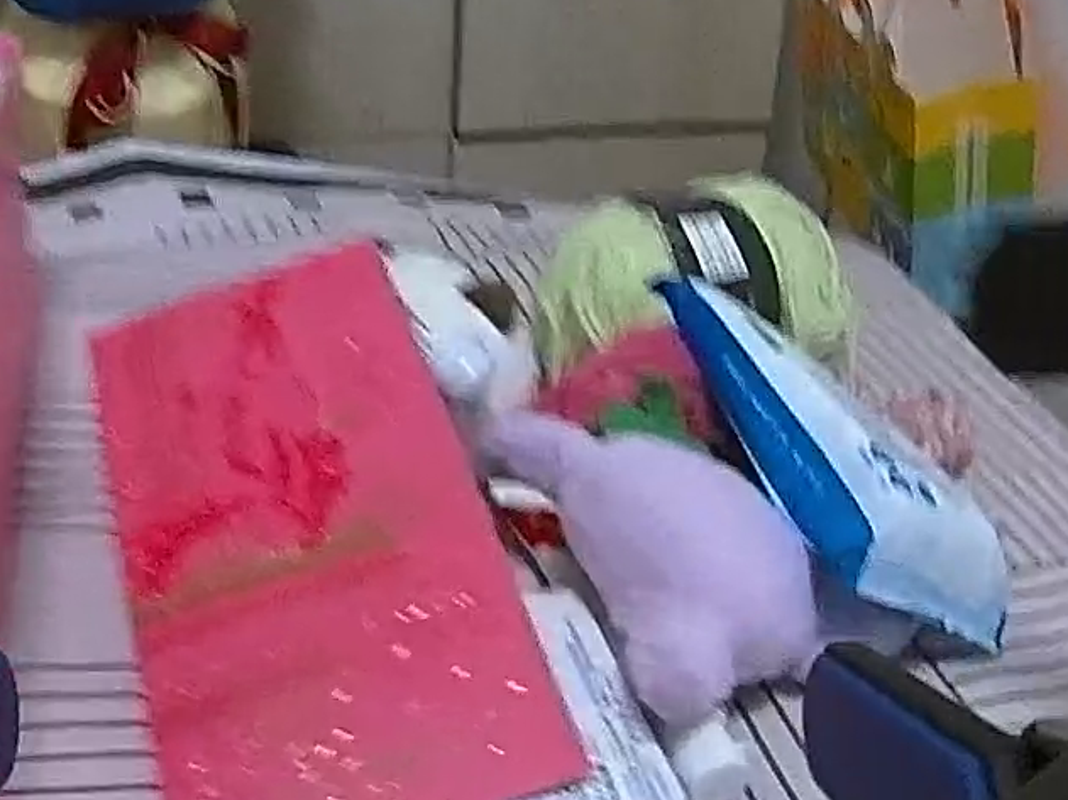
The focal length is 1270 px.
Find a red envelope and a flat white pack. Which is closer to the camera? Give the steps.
Red envelope: pixel (320, 569), depth ≈ 29.2 cm
Flat white pack: pixel (606, 778), depth ≈ 25.2 cm
Comparison: 25.2 < 29.2
Answer: flat white pack
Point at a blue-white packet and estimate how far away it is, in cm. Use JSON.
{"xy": [845, 467], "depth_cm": 30.5}
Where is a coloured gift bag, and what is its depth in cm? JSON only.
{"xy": [913, 129], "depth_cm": 78.7}
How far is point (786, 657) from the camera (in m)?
0.285
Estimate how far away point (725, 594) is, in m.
0.278
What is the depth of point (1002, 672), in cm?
31.2
